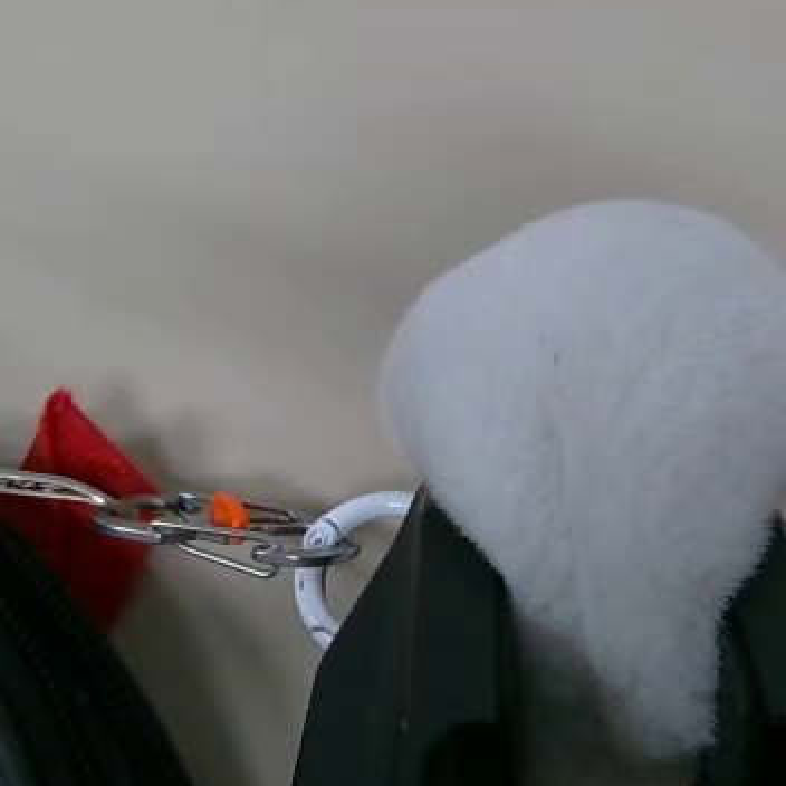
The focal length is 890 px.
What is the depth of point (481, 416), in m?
0.070
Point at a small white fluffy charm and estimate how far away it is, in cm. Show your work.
Pixel: (606, 391)
Opposite edges: (549, 218), (714, 695)
Size in the image = sqrt((714 - 549)^2 + (695 - 218)^2) = 505 px
Physical size ≈ 4.0 cm
Depth = focal length * physical size / size in the image = 890 * 4.0 / 505 = 7.0 cm
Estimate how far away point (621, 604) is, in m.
0.064
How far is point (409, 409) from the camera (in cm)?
7.6
